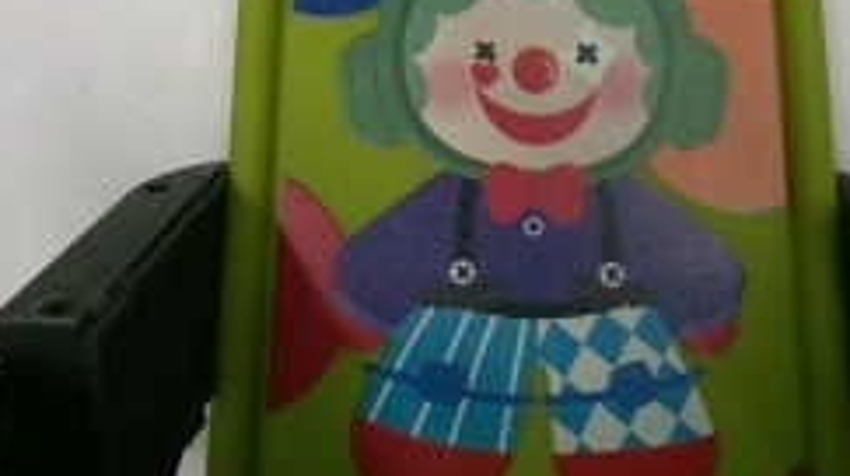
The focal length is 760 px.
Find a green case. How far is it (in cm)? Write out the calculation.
Position in the image: (536, 390)
Endpoints: (232, 150), (830, 150)
Size in the image = 830 - 232 = 598 px
Real size ≈ 6.6 cm
Depth = focal length × real size / size in the image = 760 × 6.6 / 598 = 8.4 cm
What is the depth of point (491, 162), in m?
0.084
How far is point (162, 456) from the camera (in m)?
0.069
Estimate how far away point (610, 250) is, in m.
0.082
